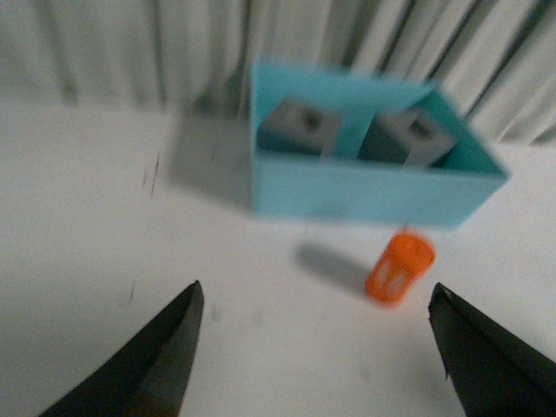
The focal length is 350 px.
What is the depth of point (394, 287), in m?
0.34
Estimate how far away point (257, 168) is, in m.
0.36
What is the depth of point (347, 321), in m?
0.35
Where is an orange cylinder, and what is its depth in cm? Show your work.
Location: (408, 256)
Endpoints: (381, 257), (417, 279)
Span in pixels = √((417 - 381)² + (279 - 257)²) = 42 px
True span ≈ 3.9 cm
Distance = focal length · true span / span in pixels = 350 · 3.9 / 42 = 32.5 cm
